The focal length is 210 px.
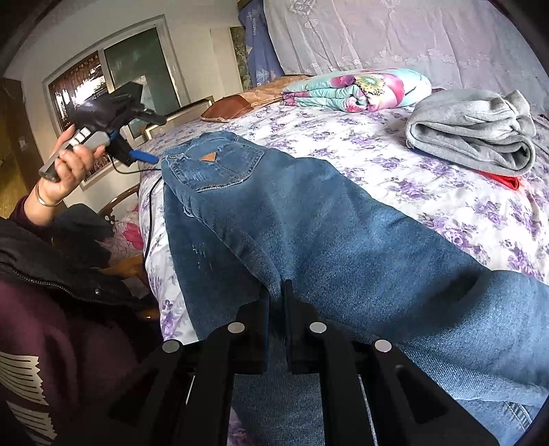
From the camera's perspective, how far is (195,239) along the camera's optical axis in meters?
0.191

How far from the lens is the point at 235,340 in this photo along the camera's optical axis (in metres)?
0.068

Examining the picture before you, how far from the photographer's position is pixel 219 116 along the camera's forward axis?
82.6cm

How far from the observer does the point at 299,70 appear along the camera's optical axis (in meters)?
1.014

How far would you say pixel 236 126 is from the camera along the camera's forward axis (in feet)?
1.987

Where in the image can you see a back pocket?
(220, 165)

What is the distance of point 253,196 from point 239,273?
0.256 ft

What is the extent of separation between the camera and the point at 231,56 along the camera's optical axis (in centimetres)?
142.6

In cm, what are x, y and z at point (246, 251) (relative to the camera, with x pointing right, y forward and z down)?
(-2.0, 14.4, 1.3)

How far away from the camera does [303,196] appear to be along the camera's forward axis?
0.595 feet

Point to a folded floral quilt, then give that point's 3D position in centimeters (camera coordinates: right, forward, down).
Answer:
(357, 89), at (22.5, 45.5, -39.4)

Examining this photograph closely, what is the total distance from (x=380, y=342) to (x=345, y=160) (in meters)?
0.294

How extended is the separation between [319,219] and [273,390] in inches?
4.83

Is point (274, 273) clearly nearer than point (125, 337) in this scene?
Yes

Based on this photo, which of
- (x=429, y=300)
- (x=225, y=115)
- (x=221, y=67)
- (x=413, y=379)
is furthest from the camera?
(x=221, y=67)

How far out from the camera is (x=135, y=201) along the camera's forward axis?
0.879 metres

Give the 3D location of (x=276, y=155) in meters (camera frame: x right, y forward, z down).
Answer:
(0.000, 0.251, -0.096)

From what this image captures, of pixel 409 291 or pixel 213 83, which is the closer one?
pixel 409 291

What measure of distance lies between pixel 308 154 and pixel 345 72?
572 mm
